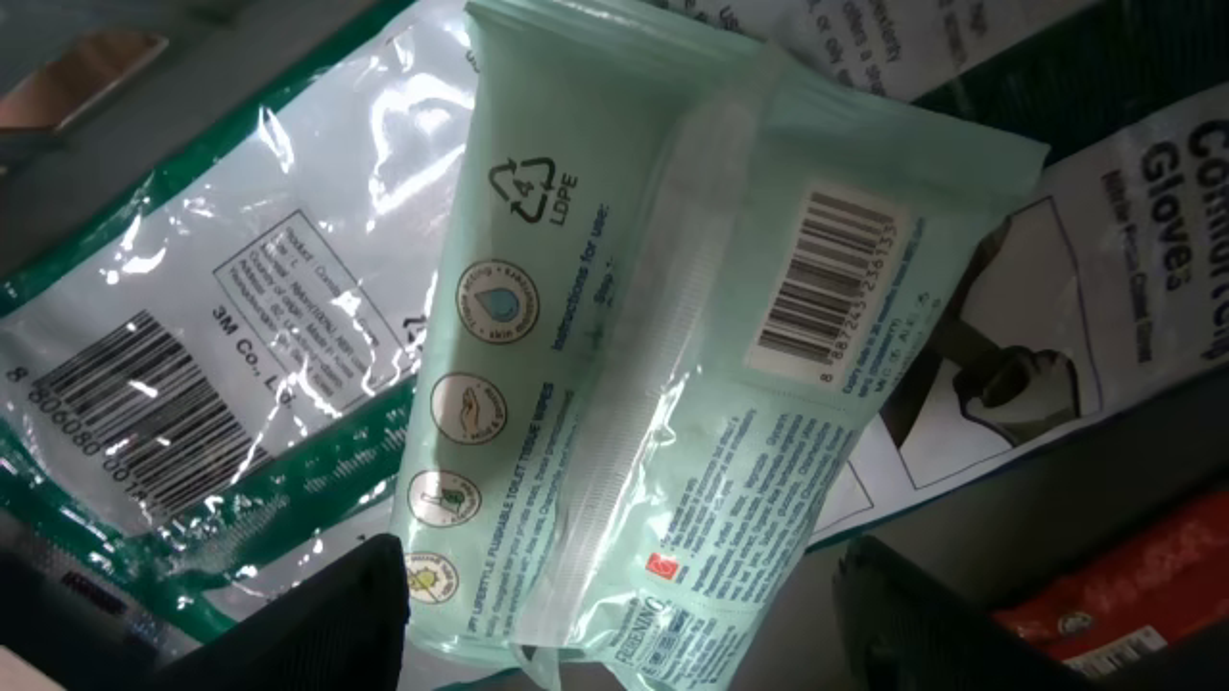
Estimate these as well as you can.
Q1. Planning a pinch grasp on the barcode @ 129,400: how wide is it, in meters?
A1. 0.037

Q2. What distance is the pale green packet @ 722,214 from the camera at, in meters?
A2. 0.089

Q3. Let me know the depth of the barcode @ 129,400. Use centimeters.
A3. 12.5

